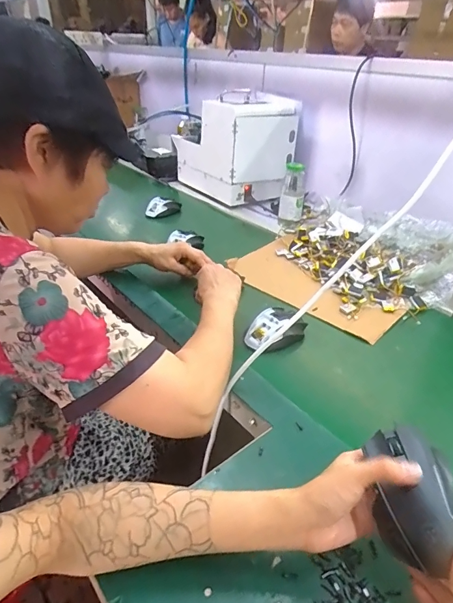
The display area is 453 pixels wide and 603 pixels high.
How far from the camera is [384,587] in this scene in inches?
14.03

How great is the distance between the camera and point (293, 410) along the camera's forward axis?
1.738 feet

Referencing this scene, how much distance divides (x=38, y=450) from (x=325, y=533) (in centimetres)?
43.0

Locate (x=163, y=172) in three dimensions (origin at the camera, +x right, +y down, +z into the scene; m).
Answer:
(-0.094, -0.191, 0.583)

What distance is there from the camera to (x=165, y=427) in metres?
0.46

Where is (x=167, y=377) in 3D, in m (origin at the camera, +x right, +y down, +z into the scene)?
(-0.066, 0.085, 0.442)

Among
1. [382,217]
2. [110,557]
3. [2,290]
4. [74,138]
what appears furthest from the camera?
[382,217]

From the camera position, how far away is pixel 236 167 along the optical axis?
107.8 cm

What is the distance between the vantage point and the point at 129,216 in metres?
1.15

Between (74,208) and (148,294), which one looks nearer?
(74,208)

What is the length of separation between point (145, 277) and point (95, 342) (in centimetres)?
44.3

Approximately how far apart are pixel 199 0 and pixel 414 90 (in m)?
1.58

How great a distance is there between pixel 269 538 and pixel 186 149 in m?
1.16

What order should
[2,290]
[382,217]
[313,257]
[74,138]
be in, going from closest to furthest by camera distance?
[2,290] → [74,138] → [313,257] → [382,217]

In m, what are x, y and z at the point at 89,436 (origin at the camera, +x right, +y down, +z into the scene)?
(-0.231, 0.228, 0.663)

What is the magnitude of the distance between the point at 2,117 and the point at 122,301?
354mm

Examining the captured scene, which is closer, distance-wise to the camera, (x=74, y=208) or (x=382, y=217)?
(x=74, y=208)

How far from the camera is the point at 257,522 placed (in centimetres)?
34.6

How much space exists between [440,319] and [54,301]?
0.67 metres

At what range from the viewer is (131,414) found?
43.9cm

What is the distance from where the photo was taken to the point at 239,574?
365 millimetres

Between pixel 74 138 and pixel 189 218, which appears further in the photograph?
pixel 189 218

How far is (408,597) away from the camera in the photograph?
35.0 centimetres
